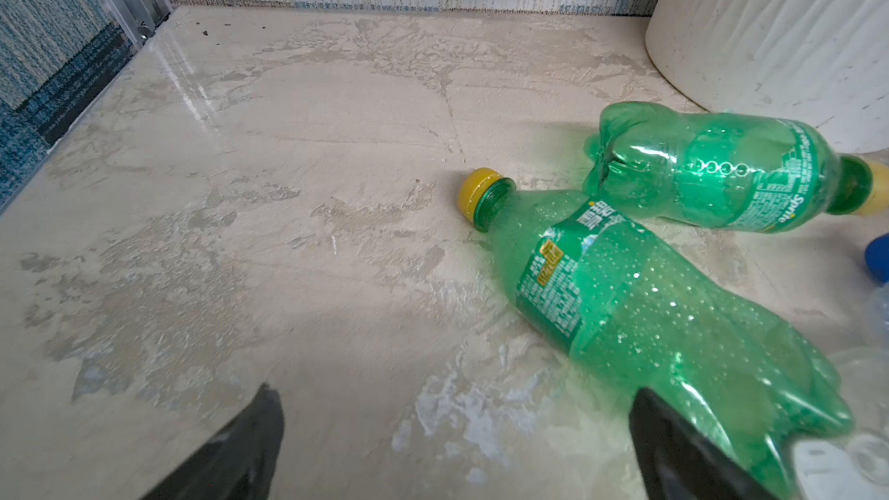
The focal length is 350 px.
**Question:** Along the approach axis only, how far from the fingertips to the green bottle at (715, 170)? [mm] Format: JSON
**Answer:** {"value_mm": 100}

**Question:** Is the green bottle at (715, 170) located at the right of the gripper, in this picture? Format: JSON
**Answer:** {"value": true}

